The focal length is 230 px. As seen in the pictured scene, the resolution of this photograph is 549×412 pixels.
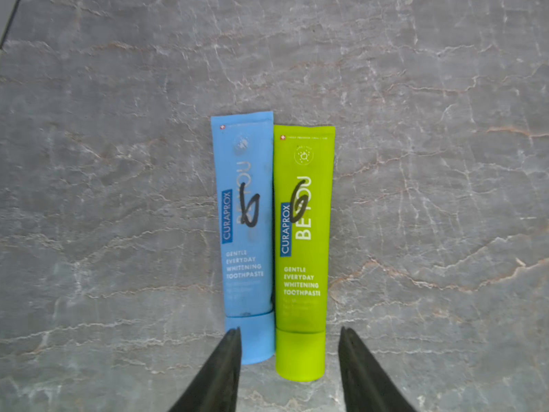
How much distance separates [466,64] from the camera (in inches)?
6.93

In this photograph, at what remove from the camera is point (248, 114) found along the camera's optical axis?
0.570 ft

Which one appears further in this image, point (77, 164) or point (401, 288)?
point (77, 164)

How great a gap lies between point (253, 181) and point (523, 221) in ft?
0.631

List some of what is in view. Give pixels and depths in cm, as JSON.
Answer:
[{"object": "blue plastic toothpaste tube", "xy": [243, 228], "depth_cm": 14.4}, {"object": "grey marbled tabletop", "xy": [460, 179], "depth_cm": 16.1}, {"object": "lime-green plastic toothpaste tube", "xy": [303, 231], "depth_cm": 14.3}]

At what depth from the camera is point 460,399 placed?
137 mm

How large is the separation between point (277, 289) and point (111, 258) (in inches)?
4.77

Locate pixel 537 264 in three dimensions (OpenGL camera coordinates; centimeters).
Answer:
(18.1, -3.8, -14.6)

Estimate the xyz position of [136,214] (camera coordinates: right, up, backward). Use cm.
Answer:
(-9.9, -0.6, -17.4)

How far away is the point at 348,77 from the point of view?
18.1 cm

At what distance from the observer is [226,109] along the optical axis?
0.184m

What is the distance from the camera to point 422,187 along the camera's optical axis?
6.37 inches

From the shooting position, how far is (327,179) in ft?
0.510

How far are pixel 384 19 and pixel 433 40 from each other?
0.043 meters

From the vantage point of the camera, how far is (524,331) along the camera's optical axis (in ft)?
0.460

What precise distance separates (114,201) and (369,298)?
0.632ft

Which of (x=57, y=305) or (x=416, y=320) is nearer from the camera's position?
(x=416, y=320)

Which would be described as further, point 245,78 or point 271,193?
point 245,78
